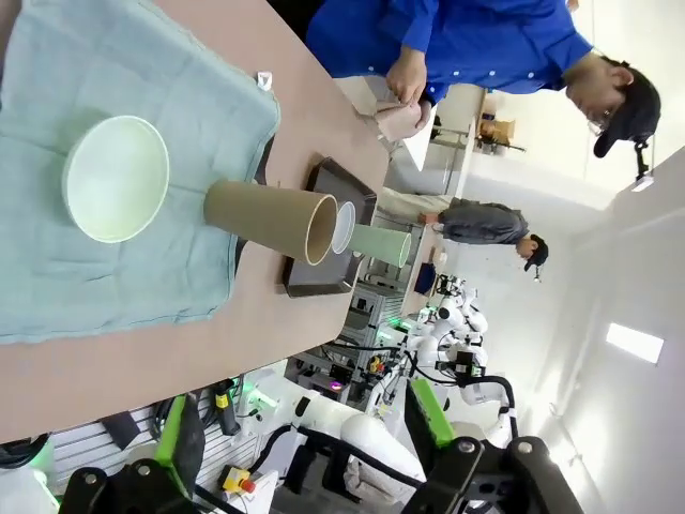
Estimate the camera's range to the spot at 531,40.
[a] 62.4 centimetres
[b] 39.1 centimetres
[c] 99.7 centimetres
a
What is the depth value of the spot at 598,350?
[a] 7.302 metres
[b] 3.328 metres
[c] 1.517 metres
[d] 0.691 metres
b
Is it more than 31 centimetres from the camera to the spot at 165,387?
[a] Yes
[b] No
a
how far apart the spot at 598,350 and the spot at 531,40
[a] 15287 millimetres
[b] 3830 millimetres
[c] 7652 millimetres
b
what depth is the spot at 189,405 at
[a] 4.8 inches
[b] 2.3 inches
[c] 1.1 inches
a
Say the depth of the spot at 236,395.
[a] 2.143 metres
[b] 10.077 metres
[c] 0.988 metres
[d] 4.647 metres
c
